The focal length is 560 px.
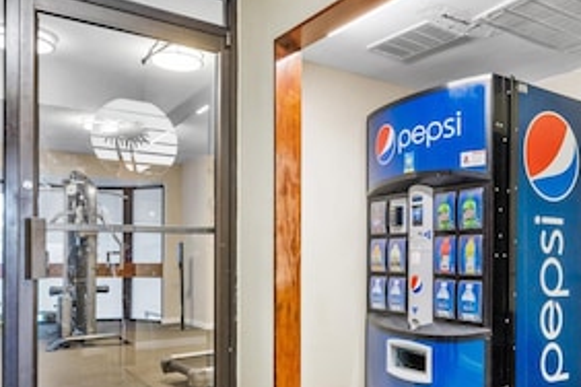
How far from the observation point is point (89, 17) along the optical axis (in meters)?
3.28

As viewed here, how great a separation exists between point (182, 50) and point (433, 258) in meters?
1.96

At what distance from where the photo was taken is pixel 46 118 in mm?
3173

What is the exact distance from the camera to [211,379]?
3.45 metres

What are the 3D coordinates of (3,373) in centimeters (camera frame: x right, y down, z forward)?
(-134, 88, 286)

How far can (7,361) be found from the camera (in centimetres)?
287

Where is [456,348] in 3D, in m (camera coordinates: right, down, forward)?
(0.98, 0.92, 3.14)

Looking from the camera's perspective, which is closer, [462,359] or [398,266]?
[462,359]

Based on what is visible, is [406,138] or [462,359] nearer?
[462,359]

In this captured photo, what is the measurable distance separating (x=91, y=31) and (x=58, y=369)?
6.01ft

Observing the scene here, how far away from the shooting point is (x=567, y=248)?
3363 mm

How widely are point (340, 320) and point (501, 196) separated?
151 centimetres

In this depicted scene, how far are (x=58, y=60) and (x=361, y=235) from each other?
2.16m

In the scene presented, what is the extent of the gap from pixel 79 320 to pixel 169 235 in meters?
0.68

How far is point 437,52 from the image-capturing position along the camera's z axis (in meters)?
3.83

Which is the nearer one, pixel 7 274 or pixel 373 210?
pixel 7 274

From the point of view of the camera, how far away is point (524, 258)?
3.14m

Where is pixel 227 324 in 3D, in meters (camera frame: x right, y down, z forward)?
(-0.36, 0.80, 3.45)

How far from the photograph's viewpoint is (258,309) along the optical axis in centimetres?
323

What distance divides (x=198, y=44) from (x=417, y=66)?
1556 millimetres

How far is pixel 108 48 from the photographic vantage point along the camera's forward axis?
3486mm
